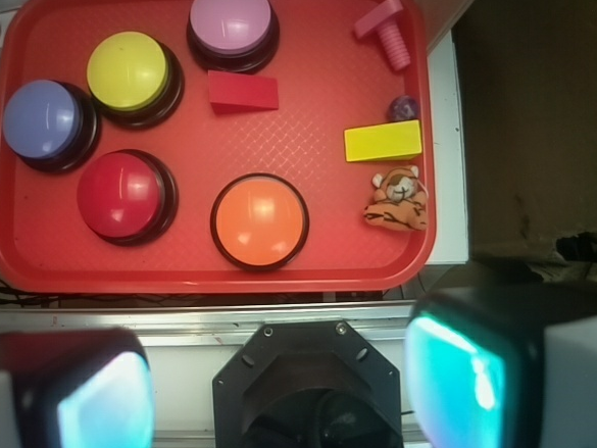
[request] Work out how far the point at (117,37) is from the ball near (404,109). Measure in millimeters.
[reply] 260 mm
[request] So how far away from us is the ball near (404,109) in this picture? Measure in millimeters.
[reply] 301 mm
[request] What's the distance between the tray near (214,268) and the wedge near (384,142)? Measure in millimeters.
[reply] 189 mm
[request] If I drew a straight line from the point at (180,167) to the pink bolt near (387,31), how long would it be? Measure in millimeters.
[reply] 230 mm
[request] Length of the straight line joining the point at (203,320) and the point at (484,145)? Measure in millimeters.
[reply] 323 mm
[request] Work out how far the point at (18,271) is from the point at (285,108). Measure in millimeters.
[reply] 284 mm
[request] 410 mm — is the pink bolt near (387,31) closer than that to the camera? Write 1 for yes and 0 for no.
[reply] 1
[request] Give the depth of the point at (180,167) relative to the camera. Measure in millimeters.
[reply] 302 mm
